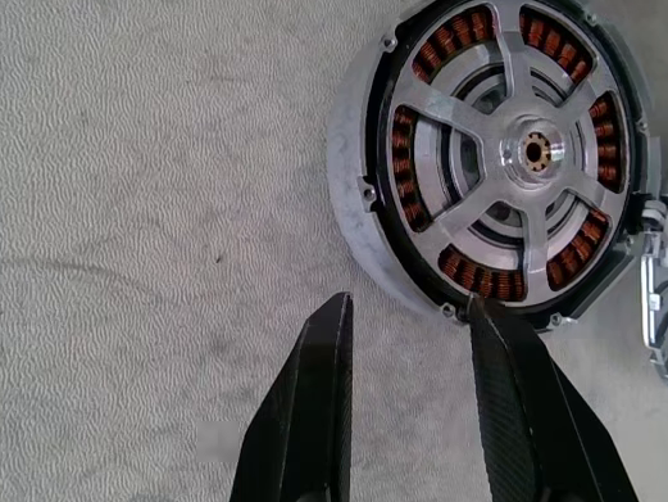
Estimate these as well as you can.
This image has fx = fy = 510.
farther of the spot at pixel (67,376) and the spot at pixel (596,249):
The spot at pixel (596,249).
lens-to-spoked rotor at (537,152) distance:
13.9 cm.
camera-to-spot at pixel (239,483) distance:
6.3 cm.
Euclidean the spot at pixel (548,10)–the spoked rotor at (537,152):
4.3 cm.
